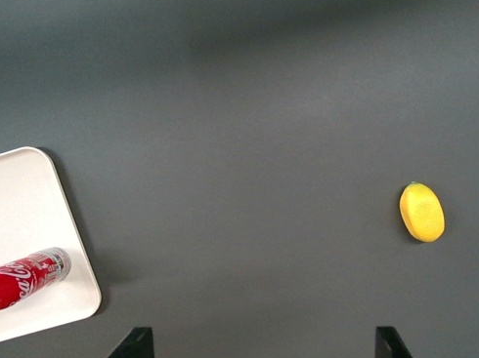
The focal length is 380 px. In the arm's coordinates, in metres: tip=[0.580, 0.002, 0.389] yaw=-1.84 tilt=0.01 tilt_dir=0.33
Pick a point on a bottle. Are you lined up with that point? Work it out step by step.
Bottle: pixel (7, 284)
Spot straight below the gripper: (280, 209)
Error right in the picture ≈ -0.294 m
Error up in the picture ≈ -0.057 m
Picture right, in the arm's axes = (cos(yaw), sin(yaw)) = (cos(-1.84), sin(-1.84)) = (-0.266, -0.964)
Picture up, in the arm's axes = (-sin(yaw), cos(yaw)) = (0.964, -0.266)
Move = error right × picture right + error up × picture up = -0.294 × (-0.266, -0.964) + (-0.057) × (0.964, -0.266) = (0.023, 0.299) m
New position = tip + move = (0.580, 0.002) + (0.023, 0.299) = (0.603, 0.301) m
Distance to move = √(0.023² + 0.299²) = 0.300 m
Lined up (within 0.02 m)? 0.300 ≥ 0.02, so no
